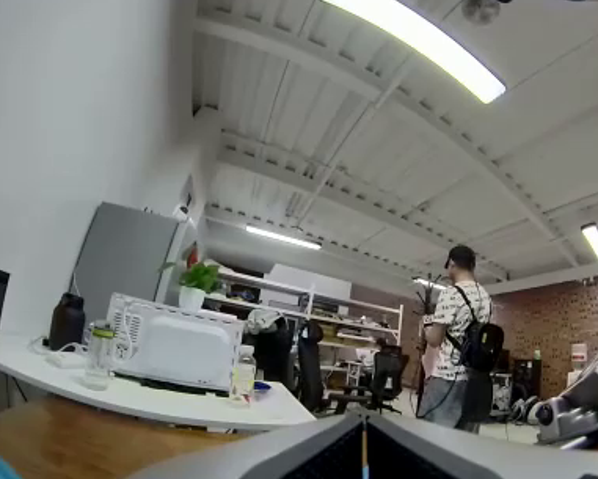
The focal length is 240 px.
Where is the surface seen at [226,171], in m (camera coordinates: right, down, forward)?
(-0.910, -0.853, 3.082)

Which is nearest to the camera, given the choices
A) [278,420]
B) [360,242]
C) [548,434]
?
[548,434]

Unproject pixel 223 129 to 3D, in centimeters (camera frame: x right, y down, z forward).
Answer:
(-78.9, -113.1, 247.4)

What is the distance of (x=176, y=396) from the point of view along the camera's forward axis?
0.57 meters

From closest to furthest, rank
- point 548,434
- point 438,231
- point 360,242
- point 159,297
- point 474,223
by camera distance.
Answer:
point 548,434
point 159,297
point 474,223
point 438,231
point 360,242

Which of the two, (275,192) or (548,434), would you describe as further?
(275,192)

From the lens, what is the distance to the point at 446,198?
8.179 feet

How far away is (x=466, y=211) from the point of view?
8.332ft

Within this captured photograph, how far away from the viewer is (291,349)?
1935 millimetres

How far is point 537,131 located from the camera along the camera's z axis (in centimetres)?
133.4

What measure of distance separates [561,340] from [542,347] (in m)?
0.36

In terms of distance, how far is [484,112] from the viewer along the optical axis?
4.828 feet

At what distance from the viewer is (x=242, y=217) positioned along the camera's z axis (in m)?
3.98

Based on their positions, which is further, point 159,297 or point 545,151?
point 545,151

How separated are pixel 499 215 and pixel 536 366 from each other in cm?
272.7

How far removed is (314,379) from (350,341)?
2351mm

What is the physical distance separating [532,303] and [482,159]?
323.4 centimetres

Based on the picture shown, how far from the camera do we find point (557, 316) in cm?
229.4

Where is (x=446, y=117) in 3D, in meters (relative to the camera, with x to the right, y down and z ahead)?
(1.119, -1.069, 1.666)

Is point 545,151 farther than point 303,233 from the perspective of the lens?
No

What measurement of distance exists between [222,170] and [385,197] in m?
2.04

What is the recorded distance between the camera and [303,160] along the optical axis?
2630 mm

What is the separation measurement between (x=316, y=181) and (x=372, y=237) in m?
1.47
